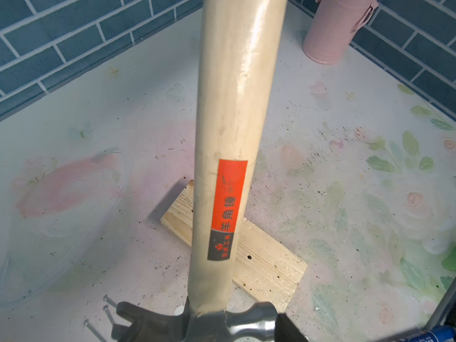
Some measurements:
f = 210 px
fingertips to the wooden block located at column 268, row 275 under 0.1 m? no
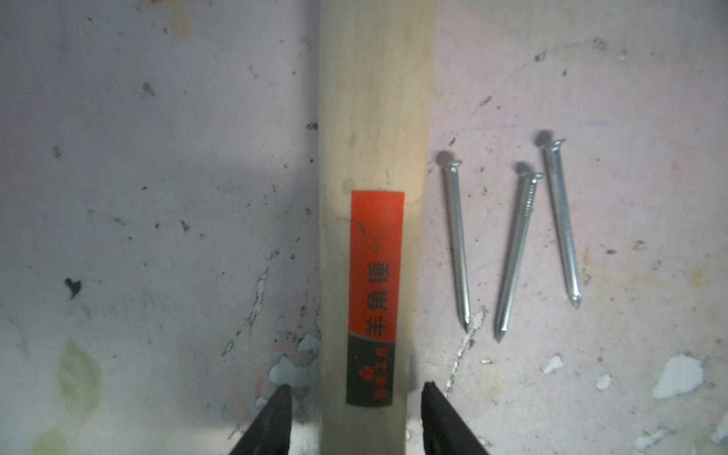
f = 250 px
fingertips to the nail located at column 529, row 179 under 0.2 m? yes
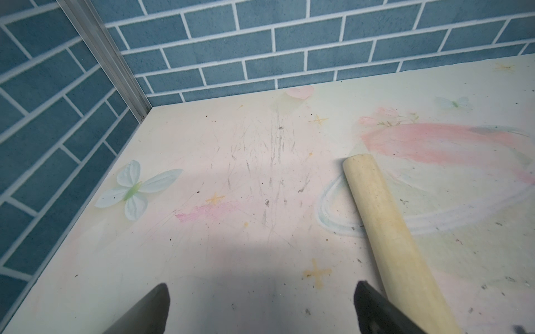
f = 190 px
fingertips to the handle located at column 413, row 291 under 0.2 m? yes
